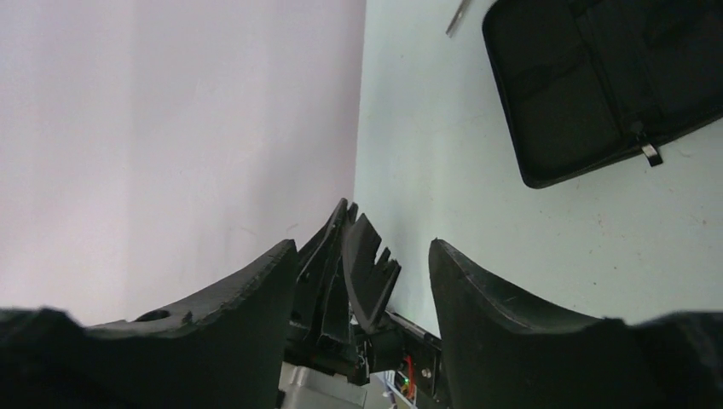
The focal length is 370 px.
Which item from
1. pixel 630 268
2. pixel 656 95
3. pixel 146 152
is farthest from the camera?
pixel 146 152

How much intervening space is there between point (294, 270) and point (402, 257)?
0.502 metres

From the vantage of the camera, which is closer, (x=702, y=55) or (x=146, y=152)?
(x=702, y=55)

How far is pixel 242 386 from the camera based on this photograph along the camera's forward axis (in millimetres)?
75

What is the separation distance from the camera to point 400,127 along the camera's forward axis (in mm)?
649

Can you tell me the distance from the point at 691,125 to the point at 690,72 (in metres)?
0.040

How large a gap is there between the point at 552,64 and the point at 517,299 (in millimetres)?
345

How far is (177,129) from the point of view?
715 mm

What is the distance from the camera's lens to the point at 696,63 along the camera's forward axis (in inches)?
10.30

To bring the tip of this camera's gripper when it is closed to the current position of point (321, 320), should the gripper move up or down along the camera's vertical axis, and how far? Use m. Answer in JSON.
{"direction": "down", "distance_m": 0.059}

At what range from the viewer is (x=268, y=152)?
31.32 inches

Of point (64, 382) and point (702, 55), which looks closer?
point (64, 382)

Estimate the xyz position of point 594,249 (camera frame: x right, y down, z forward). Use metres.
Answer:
(0.210, 0.039, 0.332)

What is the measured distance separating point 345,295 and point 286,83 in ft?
2.145

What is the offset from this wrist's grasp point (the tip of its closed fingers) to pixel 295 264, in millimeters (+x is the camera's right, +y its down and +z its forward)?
(-25, 4, -16)

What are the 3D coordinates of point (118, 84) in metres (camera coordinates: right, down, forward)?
(-0.451, -0.223, 0.666)

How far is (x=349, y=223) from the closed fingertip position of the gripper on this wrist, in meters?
0.147

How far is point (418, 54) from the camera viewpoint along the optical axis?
60.8 centimetres

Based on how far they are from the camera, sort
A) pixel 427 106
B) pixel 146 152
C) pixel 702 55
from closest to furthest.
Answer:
1. pixel 702 55
2. pixel 427 106
3. pixel 146 152

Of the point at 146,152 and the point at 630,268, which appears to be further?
the point at 146,152

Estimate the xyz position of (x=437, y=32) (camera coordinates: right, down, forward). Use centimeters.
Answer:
(11.3, -26.7, 56.2)

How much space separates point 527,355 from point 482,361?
0.023 meters

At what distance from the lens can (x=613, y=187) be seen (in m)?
0.319

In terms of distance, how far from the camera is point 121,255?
68.8 centimetres

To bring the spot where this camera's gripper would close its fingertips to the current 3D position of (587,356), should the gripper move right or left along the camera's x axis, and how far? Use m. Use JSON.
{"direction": "right", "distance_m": 0.028}

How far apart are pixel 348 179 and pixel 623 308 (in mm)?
648

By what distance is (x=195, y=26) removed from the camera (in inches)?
28.20
